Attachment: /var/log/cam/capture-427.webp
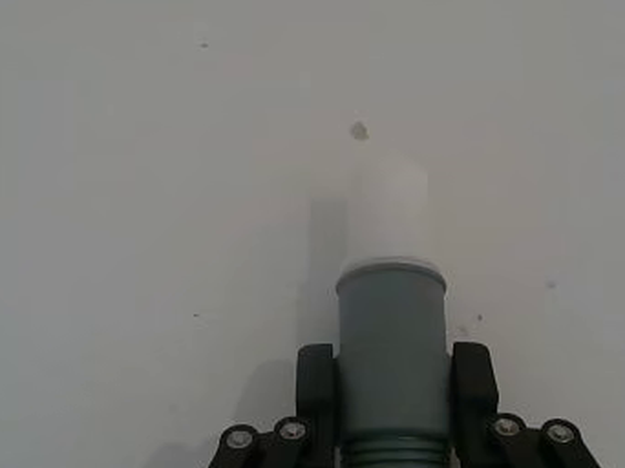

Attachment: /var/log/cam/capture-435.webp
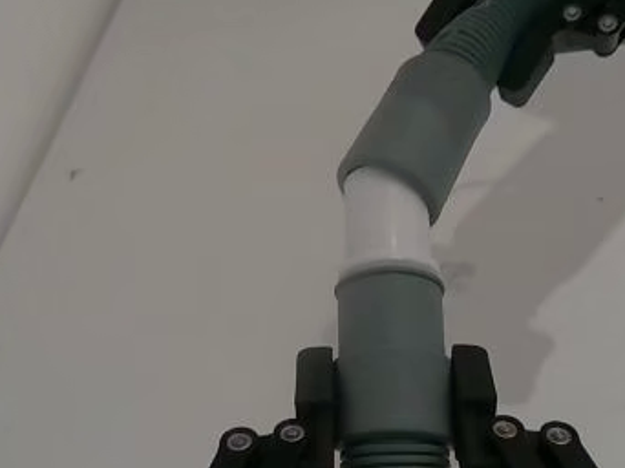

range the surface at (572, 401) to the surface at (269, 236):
7.8 inches
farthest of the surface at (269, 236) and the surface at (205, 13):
the surface at (205, 13)
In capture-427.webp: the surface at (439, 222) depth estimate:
7.5 inches
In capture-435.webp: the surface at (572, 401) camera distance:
12.1 inches
